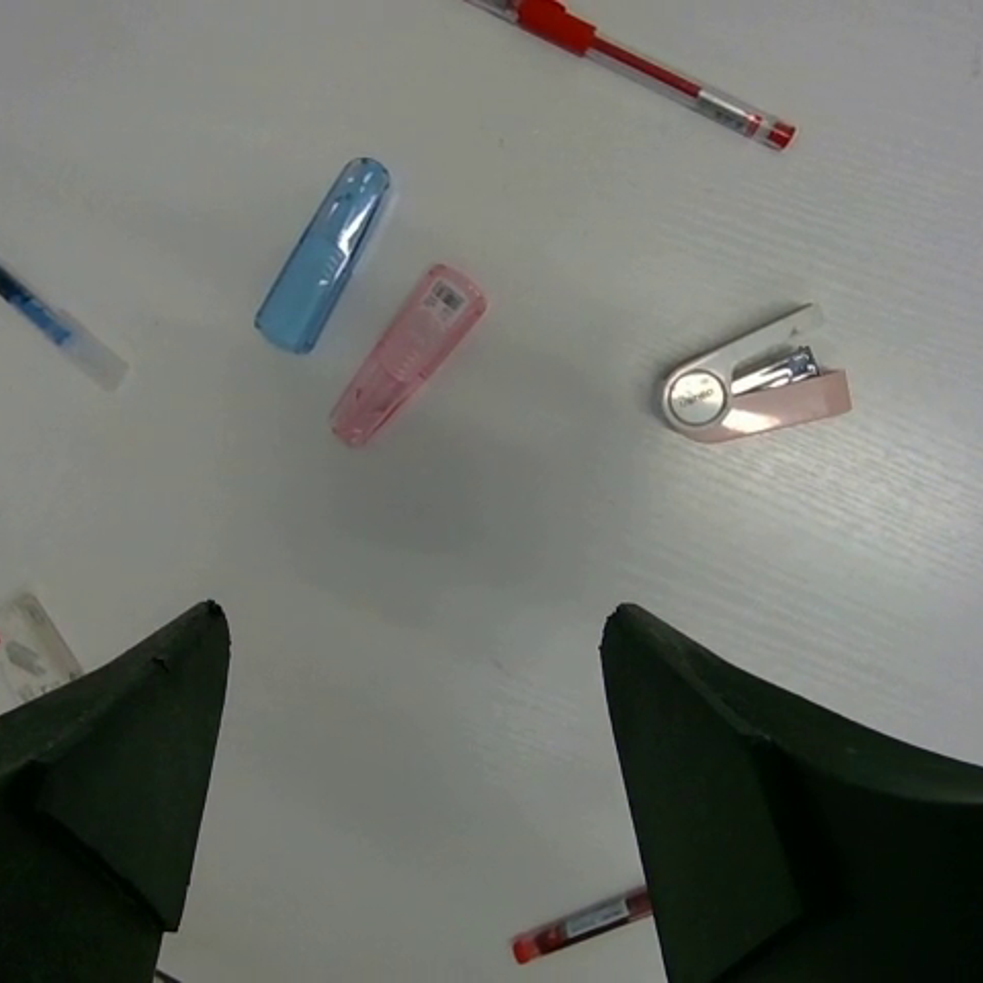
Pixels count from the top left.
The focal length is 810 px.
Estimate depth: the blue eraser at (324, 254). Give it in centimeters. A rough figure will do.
33 cm
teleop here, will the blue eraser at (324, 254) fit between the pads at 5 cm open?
yes
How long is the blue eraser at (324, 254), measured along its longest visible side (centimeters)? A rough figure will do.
8 cm
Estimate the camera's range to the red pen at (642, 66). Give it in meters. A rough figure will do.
0.30 m
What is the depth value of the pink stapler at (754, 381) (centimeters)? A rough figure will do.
29 cm
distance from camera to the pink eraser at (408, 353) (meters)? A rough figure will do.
0.33 m
